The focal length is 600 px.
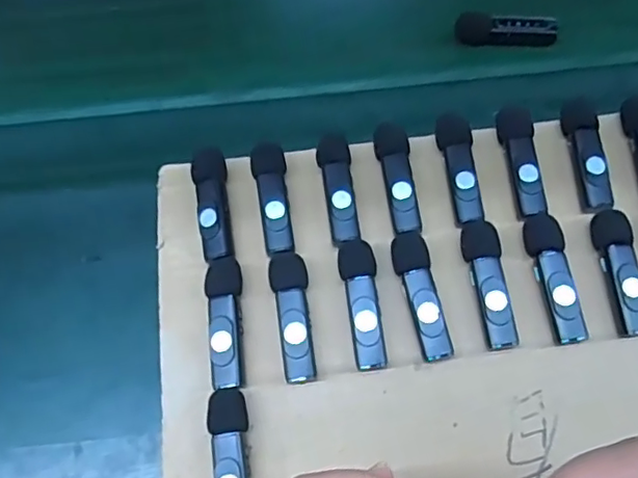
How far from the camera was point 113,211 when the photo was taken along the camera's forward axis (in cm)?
35.9

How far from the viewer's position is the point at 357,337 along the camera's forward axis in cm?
28.8

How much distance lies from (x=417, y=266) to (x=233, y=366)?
0.343ft

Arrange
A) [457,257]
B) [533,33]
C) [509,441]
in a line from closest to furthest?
1. [509,441]
2. [457,257]
3. [533,33]

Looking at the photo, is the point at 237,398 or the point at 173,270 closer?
the point at 237,398

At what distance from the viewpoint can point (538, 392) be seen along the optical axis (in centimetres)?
28.7

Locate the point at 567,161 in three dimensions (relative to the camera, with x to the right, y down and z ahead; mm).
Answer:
(138, -43, 329)

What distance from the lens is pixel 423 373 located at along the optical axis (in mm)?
294

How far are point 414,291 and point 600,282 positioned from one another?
0.098 meters

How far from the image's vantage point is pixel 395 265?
305mm

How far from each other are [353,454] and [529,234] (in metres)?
0.143

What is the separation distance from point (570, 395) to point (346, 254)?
0.129 meters

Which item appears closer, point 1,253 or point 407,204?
point 407,204

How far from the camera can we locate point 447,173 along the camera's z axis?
32.0 cm

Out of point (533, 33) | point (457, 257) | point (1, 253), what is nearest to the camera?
point (457, 257)

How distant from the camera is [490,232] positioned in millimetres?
306

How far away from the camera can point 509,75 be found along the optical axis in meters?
0.400

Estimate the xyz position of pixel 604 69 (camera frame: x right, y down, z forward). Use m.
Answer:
(0.189, -0.112, 0.391)

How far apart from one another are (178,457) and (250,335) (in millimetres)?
67

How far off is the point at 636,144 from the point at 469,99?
106 millimetres

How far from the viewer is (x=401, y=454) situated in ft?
0.922

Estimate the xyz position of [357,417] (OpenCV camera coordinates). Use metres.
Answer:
(0.019, 0.087, 0.289)

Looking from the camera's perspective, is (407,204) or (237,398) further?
(407,204)
